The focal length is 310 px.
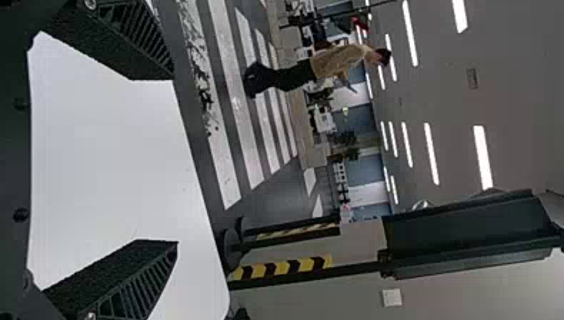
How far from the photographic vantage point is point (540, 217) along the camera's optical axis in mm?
1380

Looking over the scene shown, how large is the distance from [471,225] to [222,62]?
2.603 m

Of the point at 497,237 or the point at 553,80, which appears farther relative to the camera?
the point at 553,80

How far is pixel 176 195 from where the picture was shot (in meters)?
0.573

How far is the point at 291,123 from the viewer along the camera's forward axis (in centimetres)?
654.3

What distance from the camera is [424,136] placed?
20.712ft

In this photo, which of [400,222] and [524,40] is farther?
[524,40]

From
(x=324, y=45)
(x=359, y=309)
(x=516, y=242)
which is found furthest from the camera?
(x=324, y=45)

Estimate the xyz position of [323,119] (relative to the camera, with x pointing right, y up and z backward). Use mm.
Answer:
(1237, 1214, -9224)

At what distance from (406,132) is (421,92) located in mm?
2222

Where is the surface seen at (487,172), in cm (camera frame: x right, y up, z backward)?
(251.3, -14.9, -369.8)

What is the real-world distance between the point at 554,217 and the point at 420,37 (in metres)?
4.167

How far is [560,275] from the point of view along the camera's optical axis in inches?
78.43

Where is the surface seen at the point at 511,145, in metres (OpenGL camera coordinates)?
(2.336, 0.152, -3.062)

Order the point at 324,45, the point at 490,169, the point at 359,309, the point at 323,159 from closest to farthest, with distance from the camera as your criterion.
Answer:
the point at 359,309
the point at 490,169
the point at 323,159
the point at 324,45

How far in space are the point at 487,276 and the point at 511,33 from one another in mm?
2148

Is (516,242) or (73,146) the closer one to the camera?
(73,146)

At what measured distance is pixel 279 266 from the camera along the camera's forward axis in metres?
2.380

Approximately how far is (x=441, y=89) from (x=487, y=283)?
3.490 metres

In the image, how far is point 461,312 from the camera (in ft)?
7.000

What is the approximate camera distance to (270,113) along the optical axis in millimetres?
4807

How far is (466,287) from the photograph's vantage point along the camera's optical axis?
212.2 cm

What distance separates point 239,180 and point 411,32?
15.604 feet
